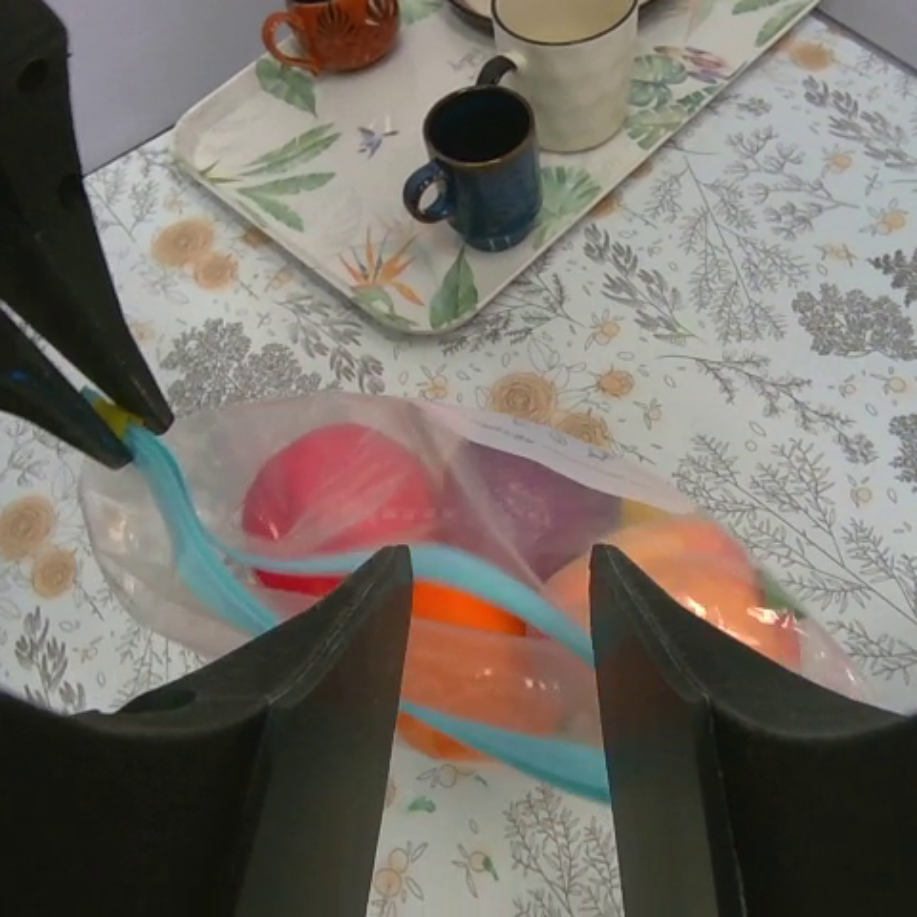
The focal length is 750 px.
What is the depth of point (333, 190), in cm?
52.4
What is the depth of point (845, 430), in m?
0.407
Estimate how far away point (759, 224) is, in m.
0.475
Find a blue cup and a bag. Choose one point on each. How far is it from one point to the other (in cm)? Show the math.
Blue cup: pixel (480, 142), depth: about 45.1 cm
Bag: pixel (218, 564), depth: about 19.6 cm
Gap in the image plane: about 22.9 cm
Depth gap = 45.1 - 19.6 = 25.5 cm
Distance = sqrt(gap in the image plane^2 + depth gap^2) = sqrt(22.9^2 + 25.5^2) = 34.3 cm
